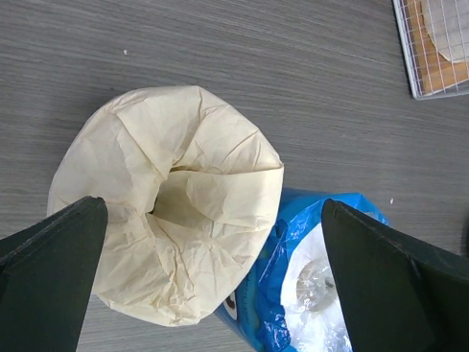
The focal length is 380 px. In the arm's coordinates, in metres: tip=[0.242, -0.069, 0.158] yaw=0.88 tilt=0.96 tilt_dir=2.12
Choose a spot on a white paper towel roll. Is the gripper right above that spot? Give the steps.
White paper towel roll: at (449, 6)
Spot straight below the gripper: (175, 194)
Error right in the picture ≈ 0.287 m
Error up in the picture ≈ 0.163 m
Picture right, in the arm's axes = (cos(yaw), sin(yaw)) = (cos(0.88), sin(0.88)) = (0.637, 0.771)
Picture up, in the arm's axes = (-sin(yaw), cos(yaw)) = (-0.771, 0.637)
Move = error right × picture right + error up × picture up = 0.287 × (0.637, 0.771) + 0.163 × (-0.771, 0.637) = (0.057, 0.325) m
Target = tip + move = (0.242, -0.069) + (0.057, 0.325) = (0.299, 0.256) m
Distance to move = √(0.057² + 0.325²) = 0.330 m
Lined up (within 0.02 m)? 0.330 ≥ 0.02, so no
